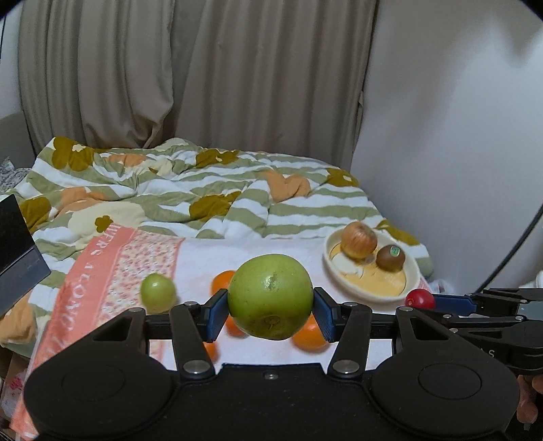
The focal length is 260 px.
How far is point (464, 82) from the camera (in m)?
0.61
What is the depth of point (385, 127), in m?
1.15
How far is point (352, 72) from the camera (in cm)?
122.6
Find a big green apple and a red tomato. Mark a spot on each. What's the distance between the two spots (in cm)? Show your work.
Big green apple: at (270, 297), depth: about 12.5 cm
Red tomato: at (420, 299), depth: about 19.3 cm
Offset in the image plane: about 13.5 cm
Depth offset = 19.3 - 12.5 = 6.8 cm
Straight-line distance = sqrt(offset in the image plane^2 + depth offset^2) = sqrt(13.5^2 + 6.8^2) = 15.1 cm
